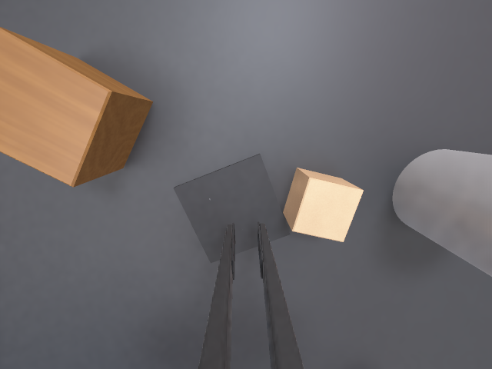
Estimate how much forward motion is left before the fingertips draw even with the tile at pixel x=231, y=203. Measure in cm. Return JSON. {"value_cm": 2.4}
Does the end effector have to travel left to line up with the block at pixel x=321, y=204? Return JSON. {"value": false}
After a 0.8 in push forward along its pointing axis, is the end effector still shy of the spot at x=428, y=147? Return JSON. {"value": true}
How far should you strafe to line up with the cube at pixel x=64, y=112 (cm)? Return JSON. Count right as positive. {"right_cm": -8.6}
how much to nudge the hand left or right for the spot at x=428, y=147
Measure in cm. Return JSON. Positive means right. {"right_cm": 13.8}
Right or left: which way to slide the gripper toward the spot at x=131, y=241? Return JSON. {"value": "left"}
